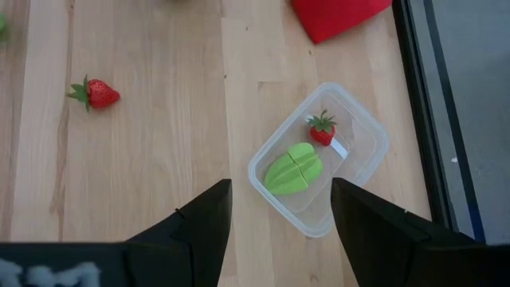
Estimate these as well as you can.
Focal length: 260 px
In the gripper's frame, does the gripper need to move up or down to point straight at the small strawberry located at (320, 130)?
Move the gripper down.
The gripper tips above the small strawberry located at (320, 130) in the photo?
No.
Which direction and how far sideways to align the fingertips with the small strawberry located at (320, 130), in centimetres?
Roughly 7.5 centimetres to the right.
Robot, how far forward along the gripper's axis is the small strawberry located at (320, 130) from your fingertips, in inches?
Still 9.1 inches.
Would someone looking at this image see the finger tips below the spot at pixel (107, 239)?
No.
